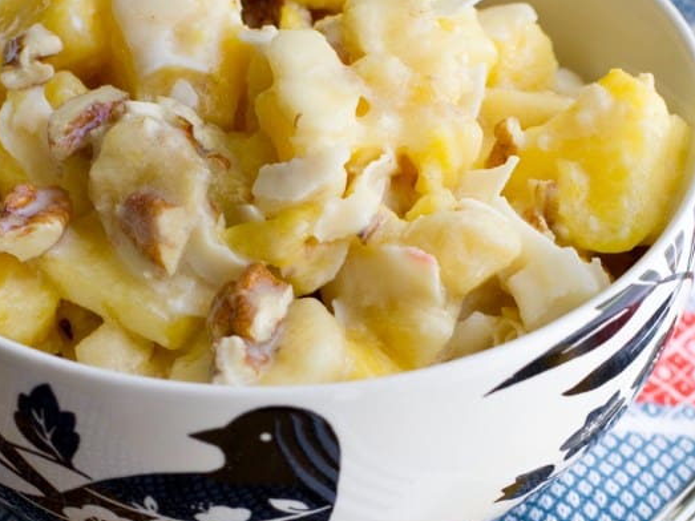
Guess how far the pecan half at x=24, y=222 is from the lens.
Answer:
0.34m
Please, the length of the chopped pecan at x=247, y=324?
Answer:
0.02m
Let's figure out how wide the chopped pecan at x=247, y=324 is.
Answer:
0.01m
